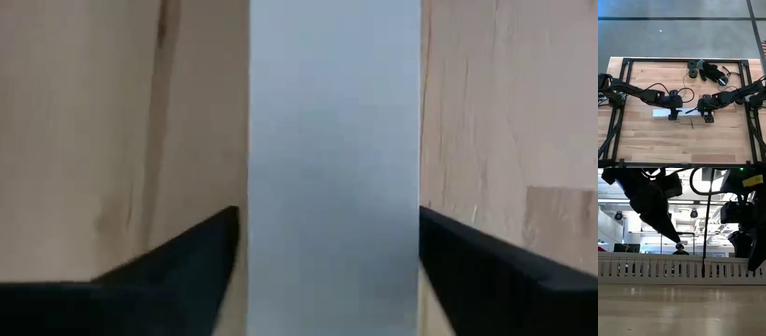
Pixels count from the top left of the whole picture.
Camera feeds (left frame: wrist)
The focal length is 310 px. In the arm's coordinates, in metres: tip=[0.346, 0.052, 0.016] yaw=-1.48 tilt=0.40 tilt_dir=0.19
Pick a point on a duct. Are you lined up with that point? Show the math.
Duct: pixel (333, 140)
Where the gripper would land: (328, 220)
Offset right in the picture ≈ 0.000 m
Offset up in the picture ≈ 0.026 m
Picture right, in the arm's axes = (cos(yaw), sin(yaw)) = (cos(-1.48), sin(-1.48)) = (0.091, -0.996)
Picture up, in the arm's axes = (-sin(yaw), cos(yaw)) = (0.996, 0.091)
Move = offset right * picture right + offset up * picture up = 0.000 * (0.091, -0.996) + 0.026 * (0.996, 0.091) = (0.026, 0.002) m
Target = tip + move = (0.346, 0.052) + (0.026, 0.002) = (0.372, 0.054) m
Distance to move = sqrt(0.026^2 + 0.002^2) = 0.026 m
Lined up (within 0.02 m)? 0.026 >= 0.02, so no
